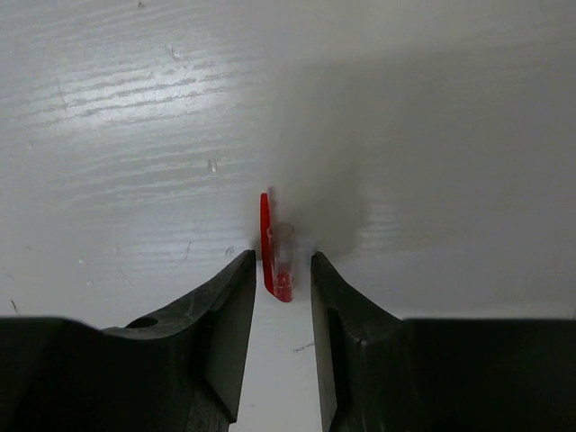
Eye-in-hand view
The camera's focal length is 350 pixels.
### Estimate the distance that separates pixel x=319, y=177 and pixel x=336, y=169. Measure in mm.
Around 7 mm.

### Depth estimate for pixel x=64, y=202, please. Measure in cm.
That's 14.7 cm.

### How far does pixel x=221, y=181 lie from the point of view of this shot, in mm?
Somewhere near 137 mm.

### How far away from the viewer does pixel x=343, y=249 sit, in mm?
Its depth is about 148 mm.

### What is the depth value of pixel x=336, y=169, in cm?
13.2 cm or so.

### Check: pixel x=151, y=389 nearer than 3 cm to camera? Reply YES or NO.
NO

